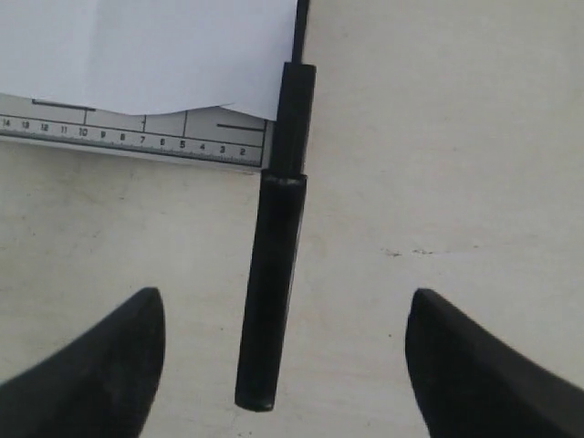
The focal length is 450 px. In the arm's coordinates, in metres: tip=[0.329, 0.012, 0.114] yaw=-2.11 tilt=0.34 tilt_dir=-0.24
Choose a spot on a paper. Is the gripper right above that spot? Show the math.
Paper: at (129, 57)
Spot straight below the gripper: (307, 251)
Error right in the image ≈ -0.088 m
Error up in the image ≈ 0.099 m
Image right, in the arm's axes = (cos(yaw), sin(yaw)) = (cos(-2.11), sin(-2.11)) = (-0.513, -0.858)
Image up, in the arm's axes = (-sin(yaw), cos(yaw)) = (0.858, -0.513)
Move = error right * image right + error up * image up = -0.088 * (-0.513, -0.858) + 0.099 * (0.858, -0.513) = (0.130, 0.025) m
Target = tip + move = (0.329, 0.012) + (0.130, 0.025) = (0.459, 0.037) m
Length of the move = sqrt(0.130^2 + 0.025^2) = 0.132 m
Lined up (within 0.02 m)? 0.132 >= 0.02, so no
